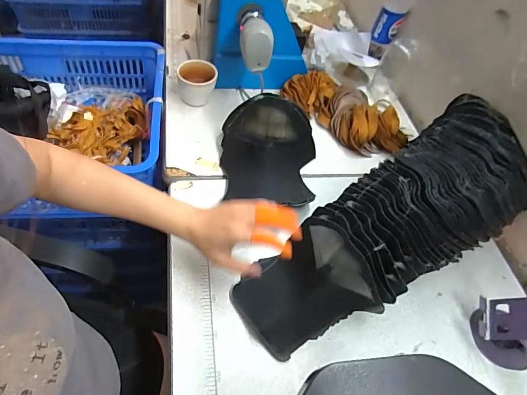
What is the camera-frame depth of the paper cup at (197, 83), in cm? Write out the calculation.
Edges: (196, 59), (196, 107)
Actual size parallel to the image plane ≈ 10.1 cm
Apparent size = 107 - 59 = 48 px
Focal length ≈ 340 px
Distance = focal length * actual size / apparent size = 340 * 10.1 / 48 = 71.5 cm
